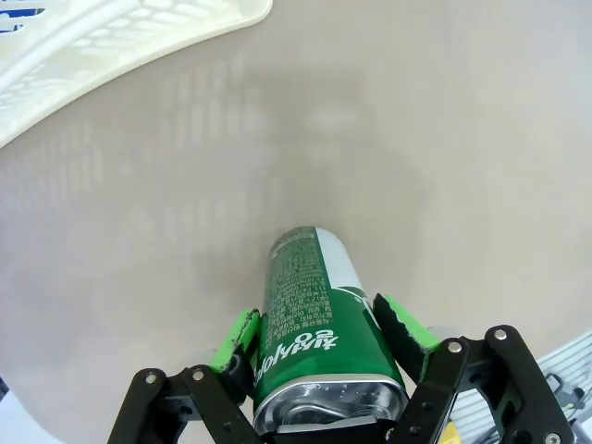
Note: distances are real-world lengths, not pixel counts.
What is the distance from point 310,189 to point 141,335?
17.3 centimetres

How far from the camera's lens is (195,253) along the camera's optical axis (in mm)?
216

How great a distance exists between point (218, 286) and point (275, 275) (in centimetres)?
7.6

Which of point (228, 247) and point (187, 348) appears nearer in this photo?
point (228, 247)

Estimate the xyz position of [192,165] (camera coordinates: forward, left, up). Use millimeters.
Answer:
(197, 64, 38)

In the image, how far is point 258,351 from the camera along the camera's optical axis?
0.397 ft

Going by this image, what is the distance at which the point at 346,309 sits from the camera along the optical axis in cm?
11.8

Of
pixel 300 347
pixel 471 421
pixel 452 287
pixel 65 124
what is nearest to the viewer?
pixel 300 347

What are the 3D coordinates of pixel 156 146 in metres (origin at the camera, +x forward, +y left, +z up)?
(0.192, 0.087, 0.050)

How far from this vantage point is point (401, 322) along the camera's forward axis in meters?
0.116

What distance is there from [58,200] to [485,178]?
30.2 cm

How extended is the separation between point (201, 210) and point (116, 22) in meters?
0.137

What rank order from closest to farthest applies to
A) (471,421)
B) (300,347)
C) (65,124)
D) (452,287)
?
(300,347)
(65,124)
(452,287)
(471,421)

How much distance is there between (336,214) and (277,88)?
3.35 inches

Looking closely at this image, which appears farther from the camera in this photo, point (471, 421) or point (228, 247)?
point (471, 421)

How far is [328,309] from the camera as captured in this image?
11.7 centimetres

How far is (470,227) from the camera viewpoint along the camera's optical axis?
0.708ft

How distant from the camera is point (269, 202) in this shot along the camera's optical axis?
8.12 inches

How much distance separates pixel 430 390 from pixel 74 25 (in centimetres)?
26.8

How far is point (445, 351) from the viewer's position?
9.1 cm

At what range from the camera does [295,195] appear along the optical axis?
0.674ft

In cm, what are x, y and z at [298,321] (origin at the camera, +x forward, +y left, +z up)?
(11.4, 0.0, -3.3)
